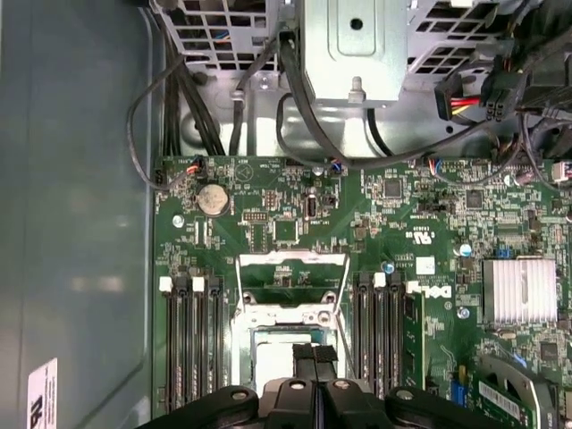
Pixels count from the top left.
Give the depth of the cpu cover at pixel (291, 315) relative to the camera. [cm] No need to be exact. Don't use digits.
twenty-three centimetres

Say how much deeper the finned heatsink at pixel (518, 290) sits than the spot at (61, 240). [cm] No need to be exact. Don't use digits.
ten centimetres

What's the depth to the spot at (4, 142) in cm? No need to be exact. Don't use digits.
eleven centimetres

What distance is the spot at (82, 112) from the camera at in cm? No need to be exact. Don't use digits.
fifteen centimetres

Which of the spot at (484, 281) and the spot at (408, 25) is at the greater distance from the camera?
the spot at (484, 281)

